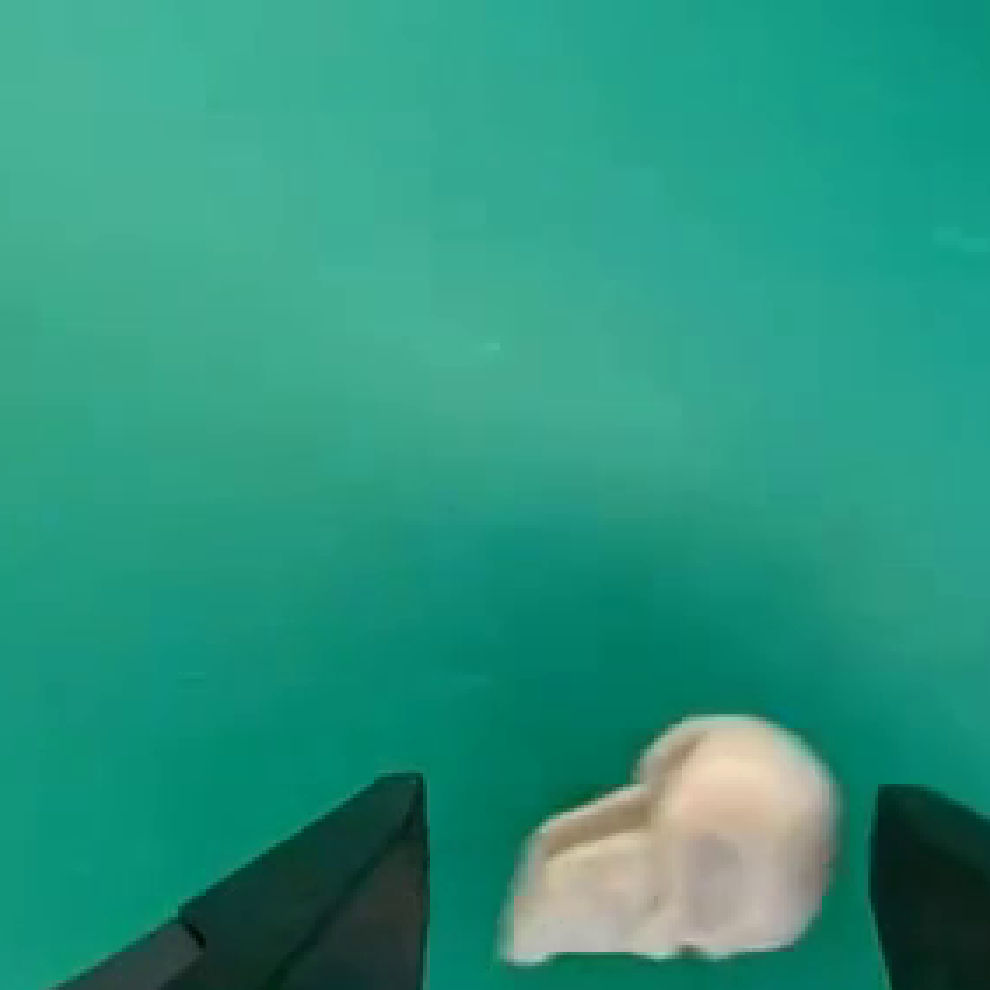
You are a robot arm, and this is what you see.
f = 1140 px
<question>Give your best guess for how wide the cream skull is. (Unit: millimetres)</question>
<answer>30 mm</answer>
